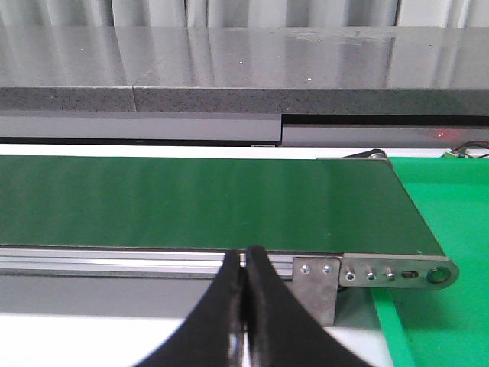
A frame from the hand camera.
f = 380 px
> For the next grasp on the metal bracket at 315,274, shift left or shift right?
From what I can see, right.
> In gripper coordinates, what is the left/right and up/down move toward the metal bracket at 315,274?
It's 5.0 centimeters right and 9.5 centimeters down.
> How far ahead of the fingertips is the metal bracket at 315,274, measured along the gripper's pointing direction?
13.7 centimeters forward.
